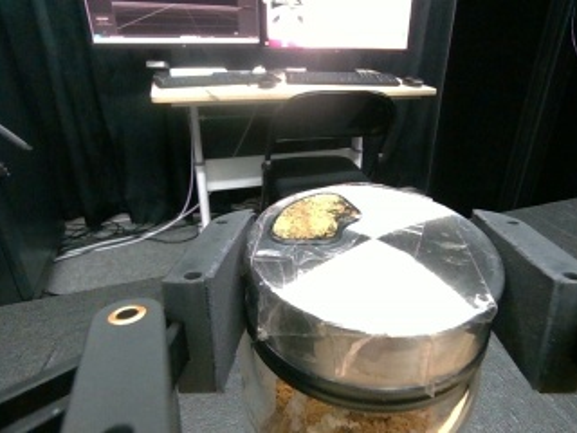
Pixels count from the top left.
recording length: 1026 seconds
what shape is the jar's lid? the lid is round.
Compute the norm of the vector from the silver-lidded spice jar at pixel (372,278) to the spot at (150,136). 2.06 meters
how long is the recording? the recording is 1026 seconds long.
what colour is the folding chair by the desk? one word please black
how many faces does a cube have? a cube has six faces.
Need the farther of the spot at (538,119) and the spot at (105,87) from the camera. The spot at (105,87)
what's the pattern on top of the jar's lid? it has alternating white and silver wedges that meet in the middle.
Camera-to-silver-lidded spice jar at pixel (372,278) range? 0.07 meters
